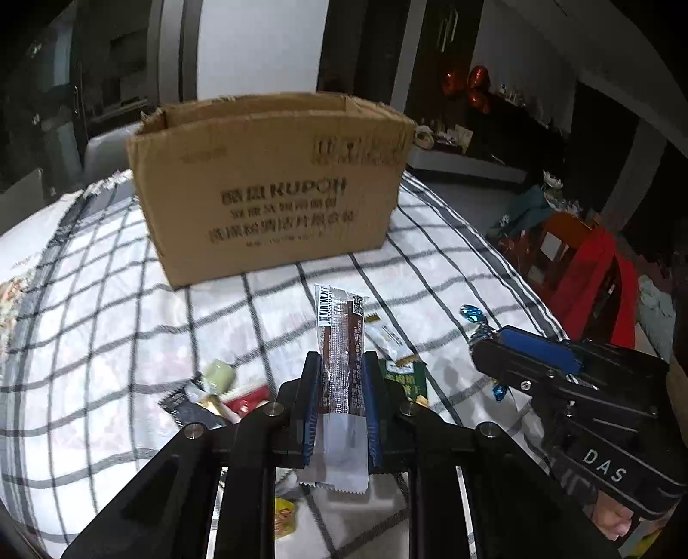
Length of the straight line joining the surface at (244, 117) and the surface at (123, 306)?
roughly 20.9 centimeters

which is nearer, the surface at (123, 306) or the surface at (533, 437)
the surface at (533, 437)

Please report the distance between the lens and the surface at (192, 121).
roughly 21.6 centimeters

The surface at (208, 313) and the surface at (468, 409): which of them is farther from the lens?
the surface at (208, 313)

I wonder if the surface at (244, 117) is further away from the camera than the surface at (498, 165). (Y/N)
N

